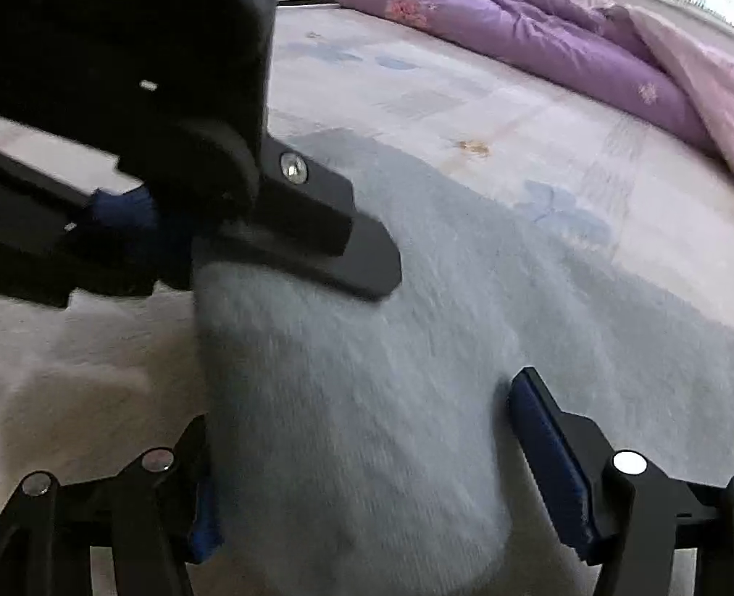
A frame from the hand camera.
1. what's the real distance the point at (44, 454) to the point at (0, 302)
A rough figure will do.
Roughly 4 inches.
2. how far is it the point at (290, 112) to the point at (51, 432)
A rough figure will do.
Roughly 14 inches.
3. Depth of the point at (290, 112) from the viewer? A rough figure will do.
Roughly 16 inches.
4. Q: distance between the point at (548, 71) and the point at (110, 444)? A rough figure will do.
Roughly 32 inches.
